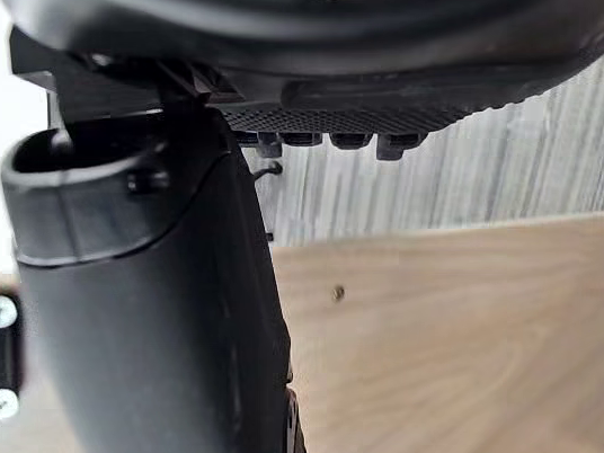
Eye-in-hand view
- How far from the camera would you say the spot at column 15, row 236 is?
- It's 0.05 m away.
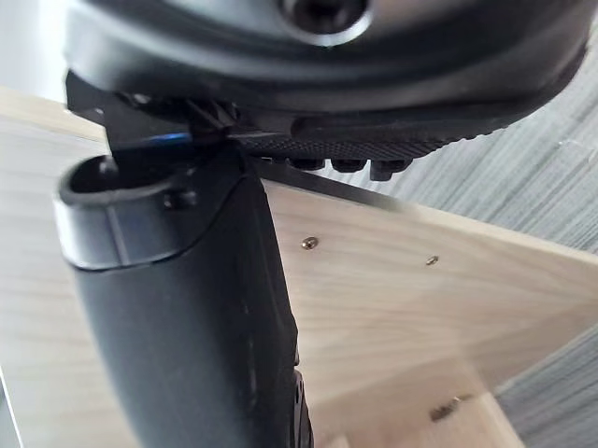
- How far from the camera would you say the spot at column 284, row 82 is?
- It's 0.05 m away.
